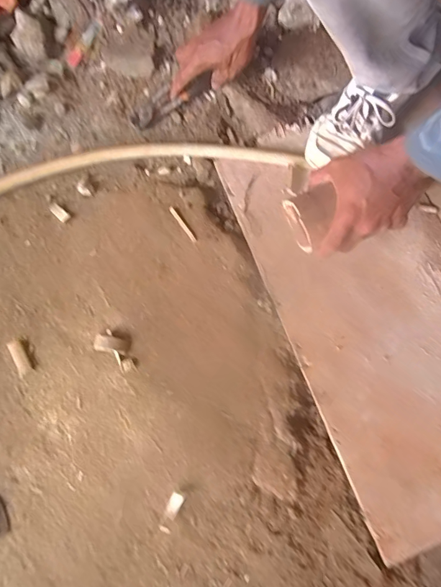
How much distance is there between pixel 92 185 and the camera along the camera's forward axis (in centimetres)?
65.6

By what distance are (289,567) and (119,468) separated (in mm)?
255

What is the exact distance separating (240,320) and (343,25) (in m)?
0.38

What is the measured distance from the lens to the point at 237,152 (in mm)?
630

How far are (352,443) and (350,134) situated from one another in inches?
17.34

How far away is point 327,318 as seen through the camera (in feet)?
1.92

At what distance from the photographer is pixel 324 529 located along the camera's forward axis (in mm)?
553

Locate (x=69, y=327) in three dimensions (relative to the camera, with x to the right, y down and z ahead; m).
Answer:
(-0.218, 0.048, 0.604)

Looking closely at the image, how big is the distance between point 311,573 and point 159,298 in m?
0.42

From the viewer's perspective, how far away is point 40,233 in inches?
25.00

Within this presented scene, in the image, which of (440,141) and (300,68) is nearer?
(440,141)

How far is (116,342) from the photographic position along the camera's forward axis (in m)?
0.58

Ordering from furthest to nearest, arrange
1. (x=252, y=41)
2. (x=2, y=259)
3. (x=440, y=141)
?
(x=2, y=259)
(x=252, y=41)
(x=440, y=141)

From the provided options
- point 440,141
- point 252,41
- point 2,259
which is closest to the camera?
point 440,141

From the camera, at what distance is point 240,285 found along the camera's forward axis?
1.966 ft

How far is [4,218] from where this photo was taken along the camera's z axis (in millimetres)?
643

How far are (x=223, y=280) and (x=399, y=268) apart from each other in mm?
271

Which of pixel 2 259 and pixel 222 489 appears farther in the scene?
pixel 2 259

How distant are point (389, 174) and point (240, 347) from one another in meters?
0.30

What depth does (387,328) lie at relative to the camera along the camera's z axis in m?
0.58

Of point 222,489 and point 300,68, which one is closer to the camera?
point 222,489

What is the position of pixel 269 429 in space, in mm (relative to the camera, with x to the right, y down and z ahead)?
(69, 184, 558)

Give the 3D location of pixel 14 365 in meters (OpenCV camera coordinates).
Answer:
(-0.289, 0.100, 0.593)
